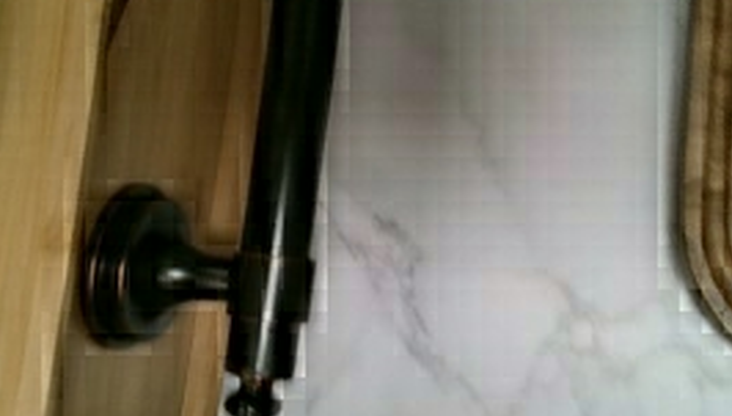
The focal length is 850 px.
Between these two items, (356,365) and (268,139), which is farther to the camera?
(356,365)

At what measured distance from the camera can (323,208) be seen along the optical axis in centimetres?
34.0

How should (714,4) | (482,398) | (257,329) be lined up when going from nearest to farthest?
1. (257,329)
2. (714,4)
3. (482,398)

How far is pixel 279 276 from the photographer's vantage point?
24.7 cm

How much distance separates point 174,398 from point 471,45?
0.570 ft

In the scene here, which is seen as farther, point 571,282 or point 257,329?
point 571,282

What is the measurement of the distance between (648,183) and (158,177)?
174 millimetres

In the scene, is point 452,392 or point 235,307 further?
point 452,392

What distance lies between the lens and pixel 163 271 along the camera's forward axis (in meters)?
0.247

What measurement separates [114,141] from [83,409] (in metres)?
0.078

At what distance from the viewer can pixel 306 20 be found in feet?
0.823

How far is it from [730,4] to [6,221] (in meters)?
0.245

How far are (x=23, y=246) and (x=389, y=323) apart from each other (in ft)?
0.498

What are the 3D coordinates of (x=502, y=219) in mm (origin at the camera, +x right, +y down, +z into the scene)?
(52, 4, 323)

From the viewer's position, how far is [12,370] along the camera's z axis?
21.8 centimetres

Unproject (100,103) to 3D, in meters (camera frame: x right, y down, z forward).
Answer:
(-0.070, -0.028, 0.225)

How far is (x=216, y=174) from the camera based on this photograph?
1.052 ft

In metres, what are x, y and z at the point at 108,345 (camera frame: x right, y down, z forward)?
(-0.076, 0.041, 0.253)

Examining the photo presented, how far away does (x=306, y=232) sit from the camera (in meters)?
0.252

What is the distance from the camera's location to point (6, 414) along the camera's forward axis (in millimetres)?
218

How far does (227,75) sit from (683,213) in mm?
173

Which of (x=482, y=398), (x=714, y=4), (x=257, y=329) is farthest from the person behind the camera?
(x=482, y=398)

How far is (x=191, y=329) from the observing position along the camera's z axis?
317 millimetres
